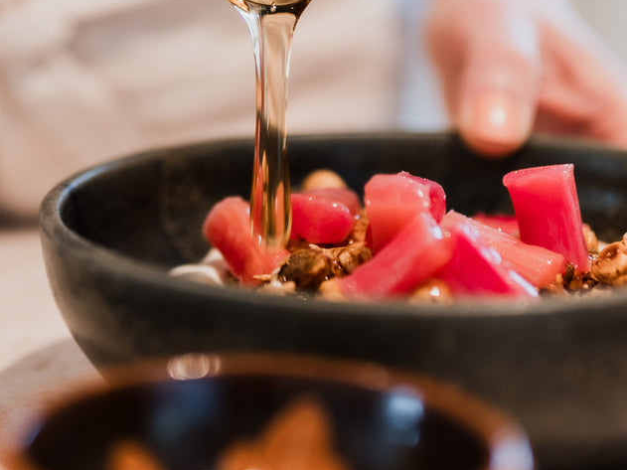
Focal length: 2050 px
How far apart are the pink rhubarb chunk at (400, 261) and the dark ceramic bowl at (476, 348) in real space, point to point? Measure in cm. Roughly is fine. Tell me briefly.
approx 6 cm

Is the pink rhubarb chunk at (400, 261) less than 100 cm away from where the picture was taken?
yes

Estimate the camera's range to the dark ceramic bowl at (476, 348). Measure in cm. Roughly is fine. Tell me briefly.
Maybe 43 cm.

Give me the depth of the point at (182, 208). Measure in cm. Roughly is fine. Tell me briefly.
About 58 cm from the camera.

i need the depth for the point at (4, 39)
Measure in cm. Roughly is fine. Tell me briefly.
Roughly 71 cm from the viewpoint.

